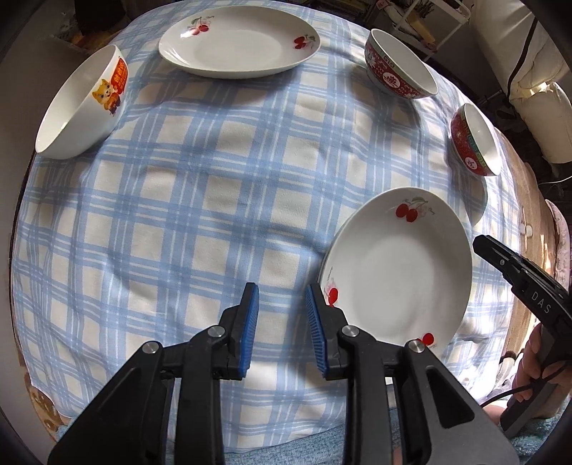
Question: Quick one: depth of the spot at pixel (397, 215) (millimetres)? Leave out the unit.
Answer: 182

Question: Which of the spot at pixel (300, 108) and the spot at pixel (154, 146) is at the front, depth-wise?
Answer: spot at pixel (154, 146)

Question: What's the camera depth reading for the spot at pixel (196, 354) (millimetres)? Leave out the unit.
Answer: 63

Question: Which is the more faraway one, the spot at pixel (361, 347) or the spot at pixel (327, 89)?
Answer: spot at pixel (327, 89)

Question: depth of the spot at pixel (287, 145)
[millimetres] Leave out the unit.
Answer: 181

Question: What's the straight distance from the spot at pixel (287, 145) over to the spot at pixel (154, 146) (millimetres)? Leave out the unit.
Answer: 119

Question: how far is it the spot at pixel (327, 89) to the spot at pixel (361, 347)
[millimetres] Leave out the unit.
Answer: 228

